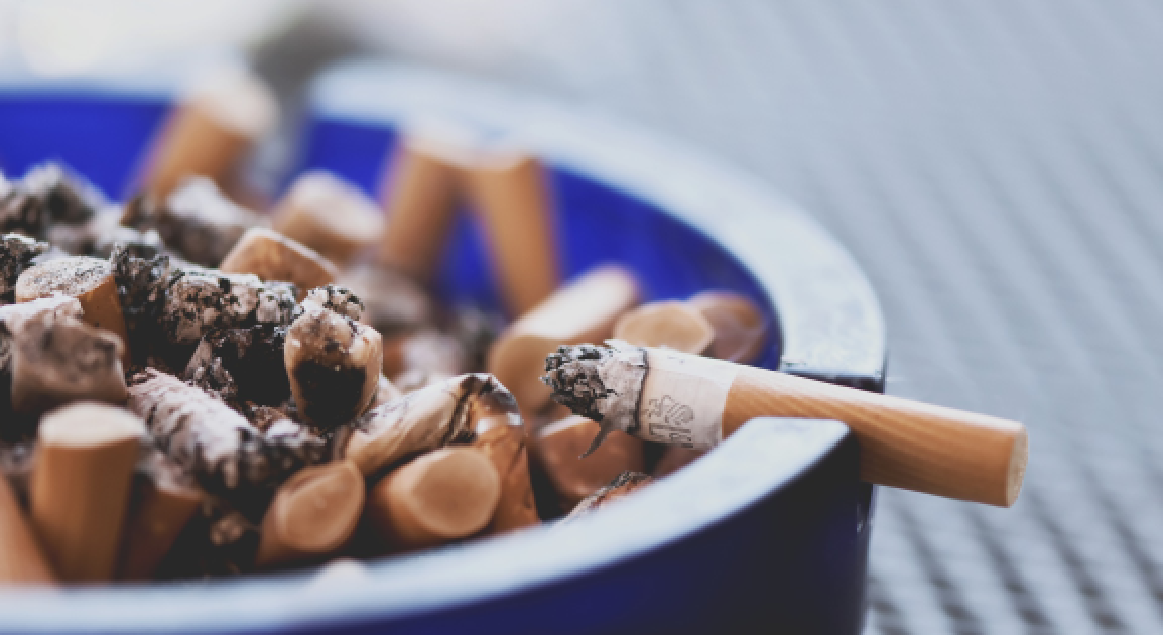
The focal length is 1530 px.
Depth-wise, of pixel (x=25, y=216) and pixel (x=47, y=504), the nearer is pixel (x=47, y=504).
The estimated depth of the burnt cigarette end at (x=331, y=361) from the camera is 14 cm.
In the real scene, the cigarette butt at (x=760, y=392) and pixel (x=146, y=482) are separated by 5 cm, point to point.
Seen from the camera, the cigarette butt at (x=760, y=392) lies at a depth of 14 cm.
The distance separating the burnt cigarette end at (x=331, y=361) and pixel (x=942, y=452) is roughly 5 cm.
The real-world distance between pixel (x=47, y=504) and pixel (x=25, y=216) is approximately 6 cm.
